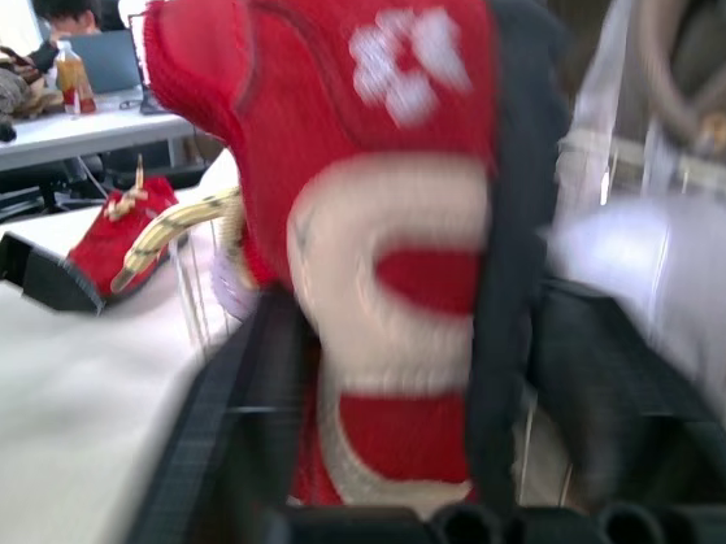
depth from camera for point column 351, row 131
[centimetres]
7.5 cm
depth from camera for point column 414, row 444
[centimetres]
8.9 cm
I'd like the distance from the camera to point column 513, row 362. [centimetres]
8.5 cm
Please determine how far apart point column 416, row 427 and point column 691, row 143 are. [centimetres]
10.9 cm
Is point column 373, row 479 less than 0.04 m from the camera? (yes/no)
no
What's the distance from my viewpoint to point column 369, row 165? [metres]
0.076 m
